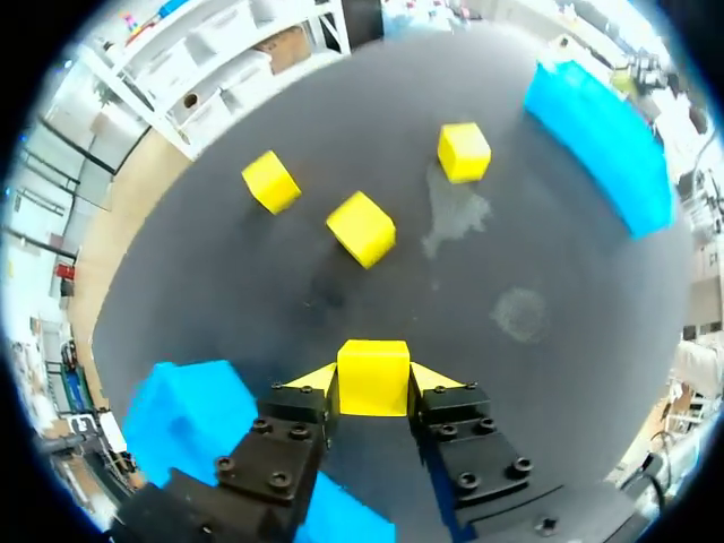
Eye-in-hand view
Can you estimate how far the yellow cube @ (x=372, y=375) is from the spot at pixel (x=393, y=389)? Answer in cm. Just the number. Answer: 1.3
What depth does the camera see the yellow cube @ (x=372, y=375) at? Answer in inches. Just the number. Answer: 4.4
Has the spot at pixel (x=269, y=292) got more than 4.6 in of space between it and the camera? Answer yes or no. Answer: yes
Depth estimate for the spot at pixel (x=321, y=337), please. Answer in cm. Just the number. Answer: 16.4
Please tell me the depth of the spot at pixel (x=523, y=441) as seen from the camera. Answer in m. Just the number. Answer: 0.137
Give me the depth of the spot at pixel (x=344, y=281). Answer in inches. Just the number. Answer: 6.7
